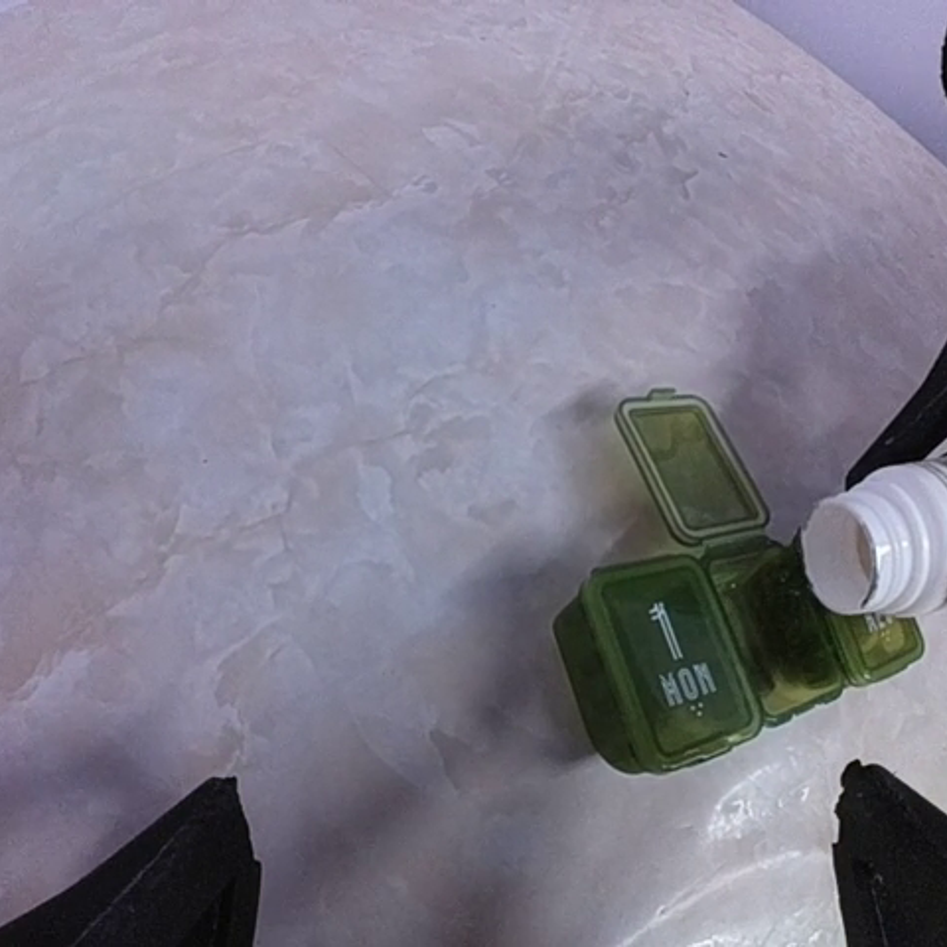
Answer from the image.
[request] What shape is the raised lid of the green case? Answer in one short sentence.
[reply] The raised lid is a rectangle with rounded corners.
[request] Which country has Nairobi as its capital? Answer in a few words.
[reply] Kenya
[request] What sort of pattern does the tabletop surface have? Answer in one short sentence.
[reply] It has a cloudy, marble-like pattern with irregular veins.
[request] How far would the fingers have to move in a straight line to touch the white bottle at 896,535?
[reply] Roughly 8.5 centimetres.
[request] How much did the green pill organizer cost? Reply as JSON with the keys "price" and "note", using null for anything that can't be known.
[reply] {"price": null, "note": "The photo doesn't show what the pill organizer cost."}
